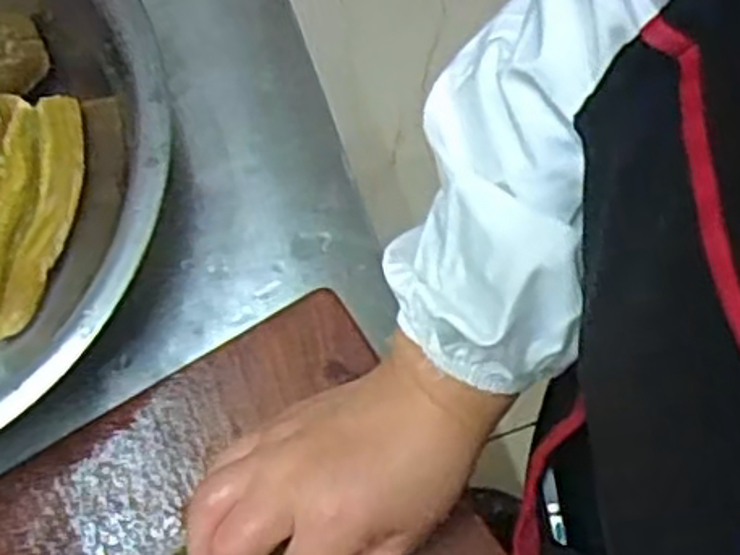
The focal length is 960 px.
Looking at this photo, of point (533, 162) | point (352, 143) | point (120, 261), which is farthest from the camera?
point (352, 143)

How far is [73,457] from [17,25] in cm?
23.7

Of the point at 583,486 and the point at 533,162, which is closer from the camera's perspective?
the point at 533,162

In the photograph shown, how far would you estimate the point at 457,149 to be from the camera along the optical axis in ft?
1.229

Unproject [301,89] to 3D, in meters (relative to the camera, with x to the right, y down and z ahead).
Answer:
(-0.040, -0.109, 0.566)

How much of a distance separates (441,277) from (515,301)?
1.77 inches

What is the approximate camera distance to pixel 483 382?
0.388 meters

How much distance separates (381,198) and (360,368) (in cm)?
93.9

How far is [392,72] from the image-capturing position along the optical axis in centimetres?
144.2

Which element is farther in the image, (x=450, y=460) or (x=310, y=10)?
(x=310, y=10)

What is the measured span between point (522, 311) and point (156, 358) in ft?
0.732

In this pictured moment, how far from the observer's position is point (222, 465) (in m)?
0.411

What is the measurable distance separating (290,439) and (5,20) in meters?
0.300

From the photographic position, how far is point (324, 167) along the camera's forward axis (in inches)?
21.48

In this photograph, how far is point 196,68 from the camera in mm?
563

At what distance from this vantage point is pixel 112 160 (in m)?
0.537

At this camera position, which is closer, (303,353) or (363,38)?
(303,353)

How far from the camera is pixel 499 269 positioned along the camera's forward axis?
0.353 m

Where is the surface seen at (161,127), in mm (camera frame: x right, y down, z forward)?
(-97, -70, 448)

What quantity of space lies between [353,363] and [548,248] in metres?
0.150

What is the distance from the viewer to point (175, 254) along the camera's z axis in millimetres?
520

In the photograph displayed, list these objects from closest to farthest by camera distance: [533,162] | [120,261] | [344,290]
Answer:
[533,162] → [120,261] → [344,290]

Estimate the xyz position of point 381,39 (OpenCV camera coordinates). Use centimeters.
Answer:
(1.7, -35.5, 146.3)
